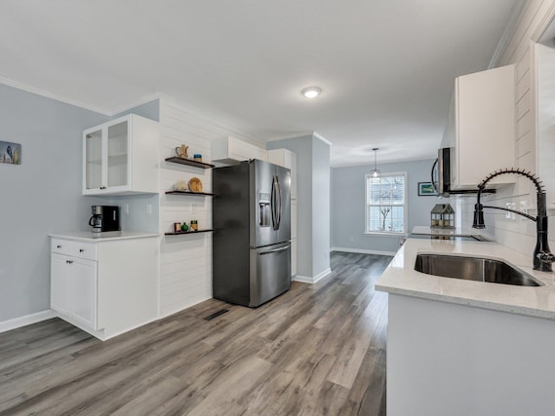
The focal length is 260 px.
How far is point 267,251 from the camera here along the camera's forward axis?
3.42m

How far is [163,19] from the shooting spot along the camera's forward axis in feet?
5.91

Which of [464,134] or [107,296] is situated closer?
[464,134]

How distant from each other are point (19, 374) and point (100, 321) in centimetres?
59

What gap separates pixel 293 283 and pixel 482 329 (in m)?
3.54

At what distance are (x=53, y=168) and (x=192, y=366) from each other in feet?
8.89

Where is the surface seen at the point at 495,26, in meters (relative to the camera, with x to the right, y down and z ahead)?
(1.55, -1.30, 1.95)

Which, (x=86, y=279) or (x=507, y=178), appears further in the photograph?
(x=86, y=279)

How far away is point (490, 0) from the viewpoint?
1.70m

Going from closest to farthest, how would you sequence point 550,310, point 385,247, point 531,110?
point 550,310 → point 531,110 → point 385,247

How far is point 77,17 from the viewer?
5.69ft

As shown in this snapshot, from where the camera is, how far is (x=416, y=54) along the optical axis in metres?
2.28

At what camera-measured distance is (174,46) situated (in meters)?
2.09

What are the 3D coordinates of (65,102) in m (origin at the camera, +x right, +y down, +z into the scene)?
(-2.52, -1.25, 2.99)

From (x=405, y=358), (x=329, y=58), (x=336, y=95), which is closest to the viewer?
(x=405, y=358)

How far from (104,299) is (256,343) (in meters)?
1.47

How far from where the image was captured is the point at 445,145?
3232mm

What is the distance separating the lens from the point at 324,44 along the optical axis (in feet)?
6.93

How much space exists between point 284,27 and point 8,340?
12.0ft

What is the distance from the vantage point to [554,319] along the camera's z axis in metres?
0.81

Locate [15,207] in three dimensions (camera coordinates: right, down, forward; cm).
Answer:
(-274, -1, 260)

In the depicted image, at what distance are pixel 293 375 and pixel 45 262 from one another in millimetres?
2924

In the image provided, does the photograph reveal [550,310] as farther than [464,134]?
No
